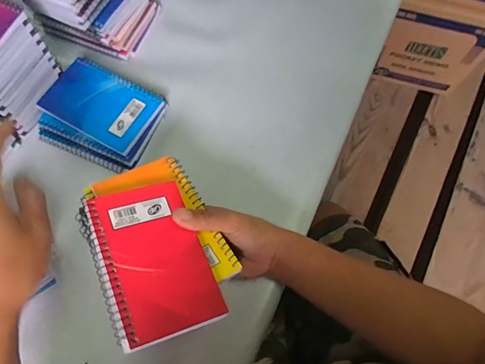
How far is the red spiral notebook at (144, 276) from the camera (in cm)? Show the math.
Endpoints: (124, 191), (177, 335)
Actual span ≈ 12.6 cm
Span in the image = √((177 - 124)² + (335 - 191)²) = 153 px
Focal length ≈ 360 px
Distance = focal length × actual span / span in the image = 360 × 12.6 / 153 = 29.6 cm
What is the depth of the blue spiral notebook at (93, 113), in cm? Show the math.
Endpoints: (57, 79), (146, 128)
Actual span ≈ 12.1 cm
Span in the image = √((146 - 57)² + (128 - 79)²) = 102 px
Distance = focal length × actual span / span in the image = 360 × 12.1 / 102 = 42.7 cm
